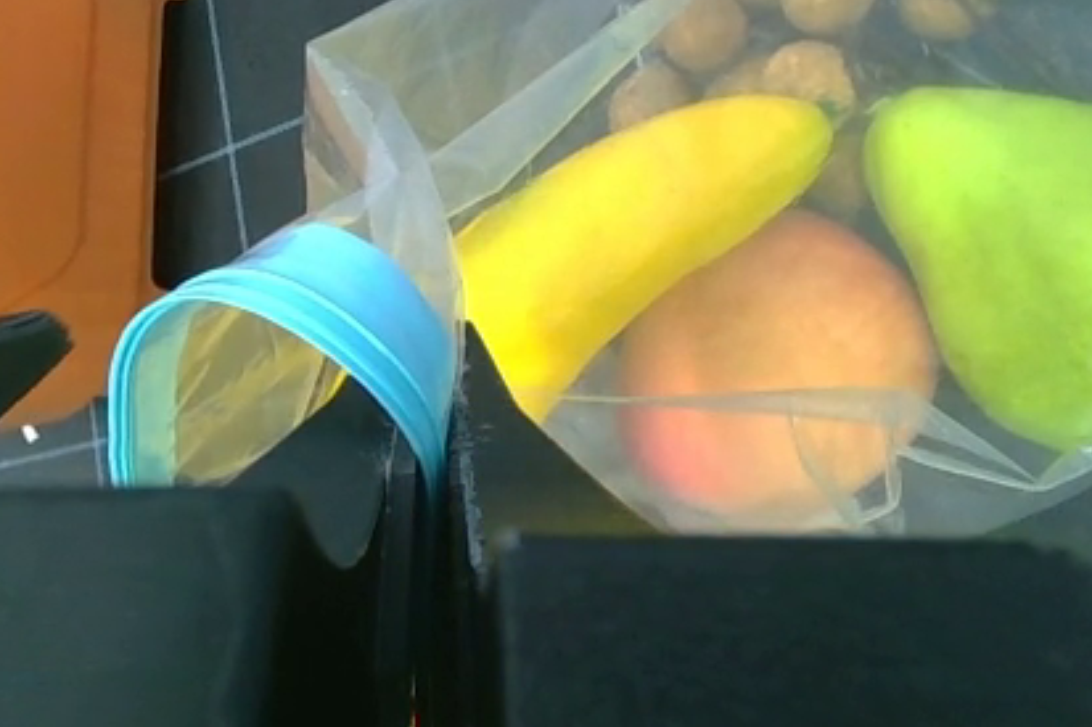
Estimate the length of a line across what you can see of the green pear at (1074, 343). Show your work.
Real size ~ 9.8 cm
Edges: (1074, 101), (1074, 479)
Size in the image = 479 - 101 = 378 px
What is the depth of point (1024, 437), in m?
0.27
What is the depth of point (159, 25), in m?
0.44
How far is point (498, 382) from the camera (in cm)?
12.0
